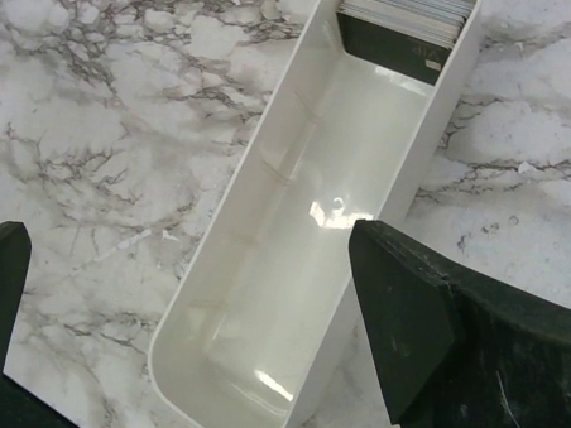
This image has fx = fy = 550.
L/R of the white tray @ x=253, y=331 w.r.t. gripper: right
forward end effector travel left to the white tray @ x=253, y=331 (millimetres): 86
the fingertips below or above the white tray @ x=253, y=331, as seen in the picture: above
